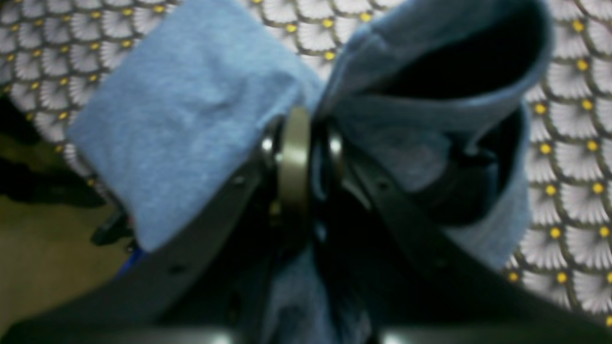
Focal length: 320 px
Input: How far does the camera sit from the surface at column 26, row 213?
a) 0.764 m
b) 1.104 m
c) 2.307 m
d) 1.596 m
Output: b
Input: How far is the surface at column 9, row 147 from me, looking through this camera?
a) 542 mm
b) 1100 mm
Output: b
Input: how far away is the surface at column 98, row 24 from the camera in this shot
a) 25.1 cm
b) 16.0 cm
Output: a
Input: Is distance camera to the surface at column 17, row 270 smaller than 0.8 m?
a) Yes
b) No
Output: b
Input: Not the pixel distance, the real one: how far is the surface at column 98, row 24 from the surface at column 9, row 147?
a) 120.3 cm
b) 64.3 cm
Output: a
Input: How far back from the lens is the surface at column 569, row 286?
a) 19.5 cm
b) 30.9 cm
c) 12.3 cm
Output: a
